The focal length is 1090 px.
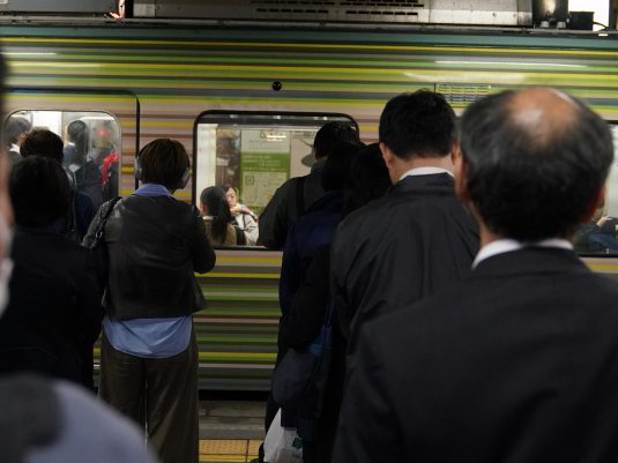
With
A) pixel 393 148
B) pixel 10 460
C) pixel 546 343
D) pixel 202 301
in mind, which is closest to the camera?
pixel 10 460

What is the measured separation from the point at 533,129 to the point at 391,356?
0.52 meters

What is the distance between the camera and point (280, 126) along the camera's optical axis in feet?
25.1

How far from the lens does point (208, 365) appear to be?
781 cm

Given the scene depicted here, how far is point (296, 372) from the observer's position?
438 centimetres

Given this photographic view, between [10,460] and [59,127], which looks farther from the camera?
[59,127]

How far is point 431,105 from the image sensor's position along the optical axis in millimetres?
3673

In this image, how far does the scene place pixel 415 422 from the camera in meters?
1.92

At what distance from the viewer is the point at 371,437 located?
1978 millimetres

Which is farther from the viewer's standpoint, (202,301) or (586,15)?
(586,15)

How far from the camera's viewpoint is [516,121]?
2.10m

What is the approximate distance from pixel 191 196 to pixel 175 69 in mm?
895

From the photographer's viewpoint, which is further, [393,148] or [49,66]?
[49,66]

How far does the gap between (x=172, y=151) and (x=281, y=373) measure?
56.2 inches

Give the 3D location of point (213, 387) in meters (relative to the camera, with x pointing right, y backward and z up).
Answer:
(-0.69, -7.86, -1.11)

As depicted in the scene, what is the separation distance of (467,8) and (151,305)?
139 inches

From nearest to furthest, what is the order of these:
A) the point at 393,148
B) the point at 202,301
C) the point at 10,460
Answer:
the point at 10,460 → the point at 393,148 → the point at 202,301

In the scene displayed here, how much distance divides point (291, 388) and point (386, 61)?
3.80 metres

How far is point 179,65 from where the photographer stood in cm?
759

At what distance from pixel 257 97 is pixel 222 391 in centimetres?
224

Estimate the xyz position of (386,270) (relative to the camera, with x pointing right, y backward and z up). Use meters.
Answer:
(0.25, -3.49, -0.12)

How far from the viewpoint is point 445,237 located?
11.5ft

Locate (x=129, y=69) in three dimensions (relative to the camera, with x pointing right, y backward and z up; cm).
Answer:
(-126, -761, 113)
